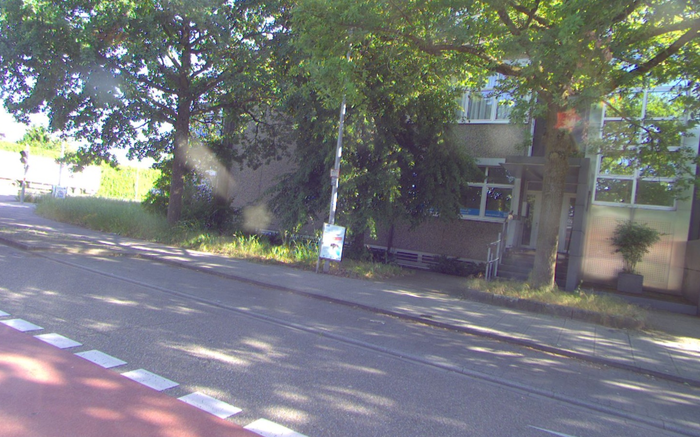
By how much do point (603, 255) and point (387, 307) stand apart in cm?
1170

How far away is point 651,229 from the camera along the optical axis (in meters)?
14.8

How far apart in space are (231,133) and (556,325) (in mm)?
15847

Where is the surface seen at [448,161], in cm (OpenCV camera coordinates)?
(301, -169, 1497)

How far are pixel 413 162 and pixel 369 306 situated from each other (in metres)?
6.40

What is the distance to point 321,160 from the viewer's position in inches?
563

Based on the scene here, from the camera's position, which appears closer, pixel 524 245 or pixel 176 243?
pixel 176 243

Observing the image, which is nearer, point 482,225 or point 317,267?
point 317,267

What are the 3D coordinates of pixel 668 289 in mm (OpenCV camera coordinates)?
(10374, 2247, 16413)

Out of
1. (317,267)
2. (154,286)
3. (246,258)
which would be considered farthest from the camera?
(246,258)

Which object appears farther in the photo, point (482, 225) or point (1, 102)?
point (482, 225)

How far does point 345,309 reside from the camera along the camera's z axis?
8512 mm

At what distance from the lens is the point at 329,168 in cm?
1433

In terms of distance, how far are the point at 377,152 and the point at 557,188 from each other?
5.19 meters

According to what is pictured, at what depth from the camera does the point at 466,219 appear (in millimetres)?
19550

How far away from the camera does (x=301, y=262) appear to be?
41.3 ft

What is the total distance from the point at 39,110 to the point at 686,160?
20.7 m

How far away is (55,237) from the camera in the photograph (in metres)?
12.5

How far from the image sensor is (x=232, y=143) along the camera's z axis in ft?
70.8

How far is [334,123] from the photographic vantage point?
44.9 feet

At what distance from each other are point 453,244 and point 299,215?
8046 millimetres

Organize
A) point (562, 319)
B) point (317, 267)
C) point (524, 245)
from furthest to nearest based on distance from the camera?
point (524, 245) → point (317, 267) → point (562, 319)

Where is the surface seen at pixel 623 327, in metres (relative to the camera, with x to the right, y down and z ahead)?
(5.13, 1.98, 9.37)
